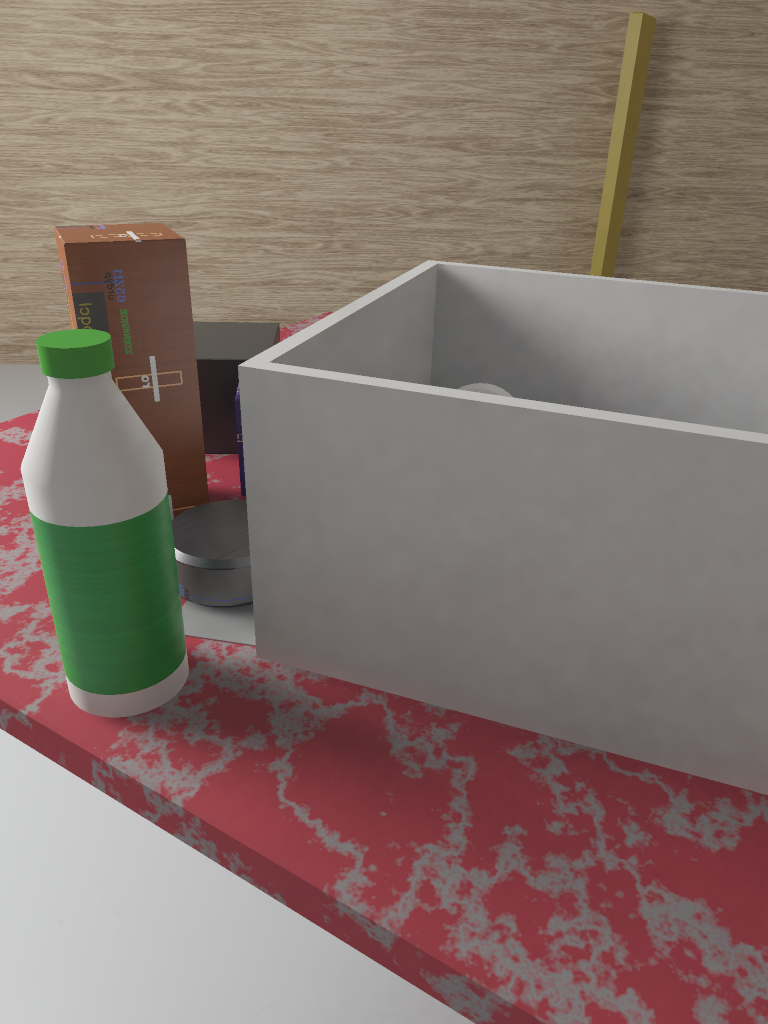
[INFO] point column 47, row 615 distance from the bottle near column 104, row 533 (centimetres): 15.5
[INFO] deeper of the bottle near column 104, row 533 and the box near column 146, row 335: box
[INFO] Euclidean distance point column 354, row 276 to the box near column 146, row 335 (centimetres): 269.8
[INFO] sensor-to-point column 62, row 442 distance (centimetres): 32.4
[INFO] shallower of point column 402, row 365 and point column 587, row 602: point column 587, row 602
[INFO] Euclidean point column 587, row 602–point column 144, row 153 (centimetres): 293.4
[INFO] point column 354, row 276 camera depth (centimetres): 304.8
